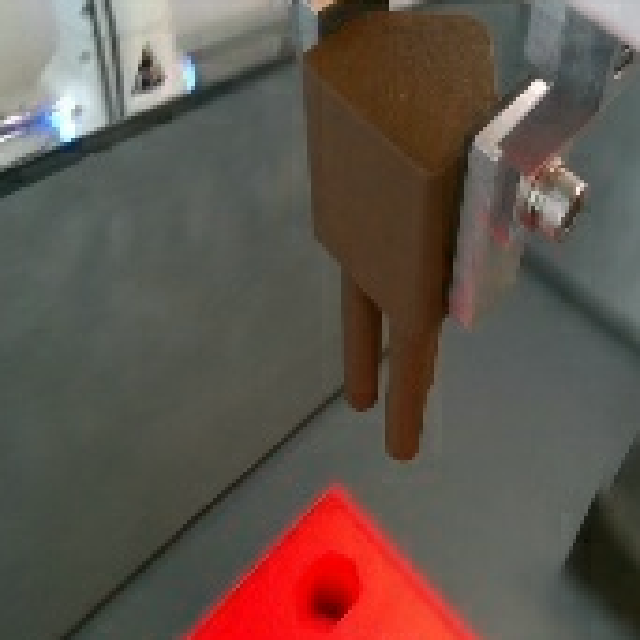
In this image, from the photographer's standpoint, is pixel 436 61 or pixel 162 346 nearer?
pixel 436 61

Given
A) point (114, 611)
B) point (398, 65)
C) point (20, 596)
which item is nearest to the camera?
point (398, 65)

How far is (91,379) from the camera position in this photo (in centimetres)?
41.0

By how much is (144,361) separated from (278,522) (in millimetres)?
133

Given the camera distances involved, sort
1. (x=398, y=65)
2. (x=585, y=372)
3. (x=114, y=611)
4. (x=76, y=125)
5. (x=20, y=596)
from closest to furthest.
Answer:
(x=398, y=65) < (x=20, y=596) < (x=114, y=611) < (x=585, y=372) < (x=76, y=125)

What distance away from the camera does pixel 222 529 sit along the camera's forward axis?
0.441m

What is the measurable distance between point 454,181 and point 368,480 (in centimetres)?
37.9

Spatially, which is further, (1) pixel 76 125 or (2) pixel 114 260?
(1) pixel 76 125

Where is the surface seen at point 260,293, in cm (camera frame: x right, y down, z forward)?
(-4.7, -1.6, 48.1)

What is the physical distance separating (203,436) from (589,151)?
458mm

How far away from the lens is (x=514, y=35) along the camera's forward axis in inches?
26.43

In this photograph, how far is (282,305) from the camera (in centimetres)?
49.1

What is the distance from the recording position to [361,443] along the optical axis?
489 mm

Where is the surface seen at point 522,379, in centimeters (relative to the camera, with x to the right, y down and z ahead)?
(19.0, 4.2, 53.5)

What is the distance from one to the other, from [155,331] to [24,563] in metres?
0.139

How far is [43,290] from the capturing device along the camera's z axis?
0.399 metres

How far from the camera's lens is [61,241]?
407 millimetres

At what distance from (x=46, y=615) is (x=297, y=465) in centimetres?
18.9

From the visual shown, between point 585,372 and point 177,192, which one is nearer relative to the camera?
point 177,192

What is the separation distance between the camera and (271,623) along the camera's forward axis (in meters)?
0.348

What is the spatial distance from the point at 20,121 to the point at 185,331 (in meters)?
0.359

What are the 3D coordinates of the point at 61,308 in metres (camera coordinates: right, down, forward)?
(-0.170, -0.005, 0.404)

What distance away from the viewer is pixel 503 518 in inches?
17.66
